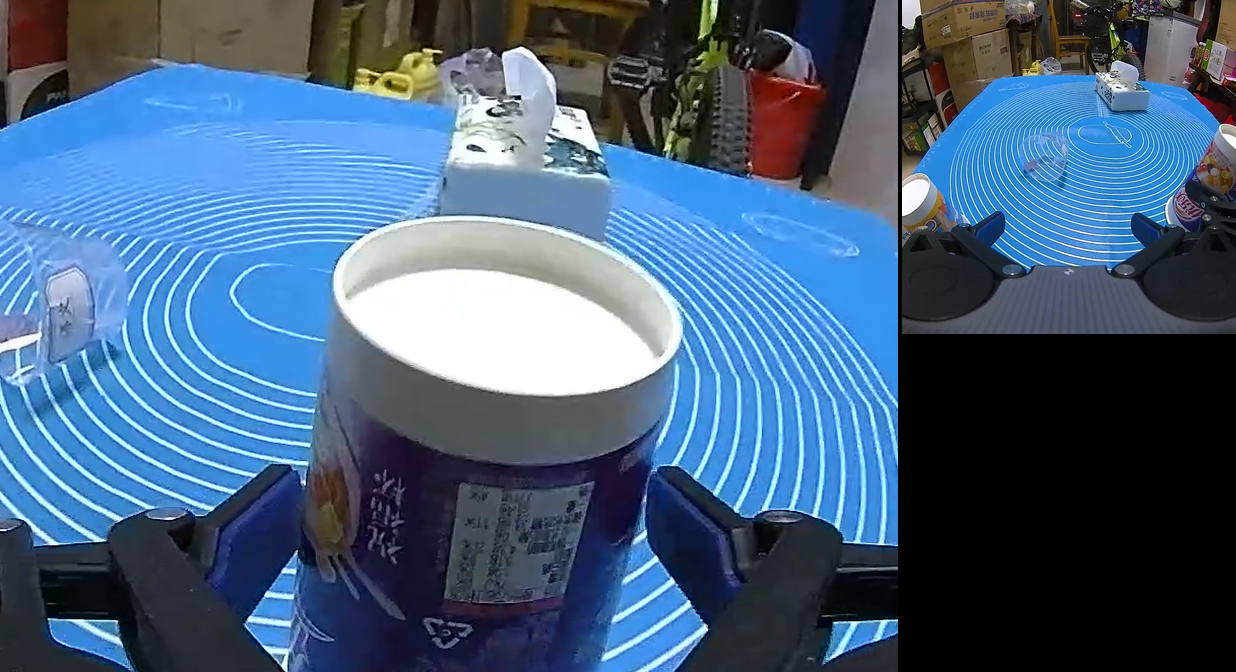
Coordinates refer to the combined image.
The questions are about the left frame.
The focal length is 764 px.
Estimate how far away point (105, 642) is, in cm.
16.9
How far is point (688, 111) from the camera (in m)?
1.02
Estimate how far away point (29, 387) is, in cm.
25.7
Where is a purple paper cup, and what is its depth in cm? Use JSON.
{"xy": [490, 456], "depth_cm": 10.0}
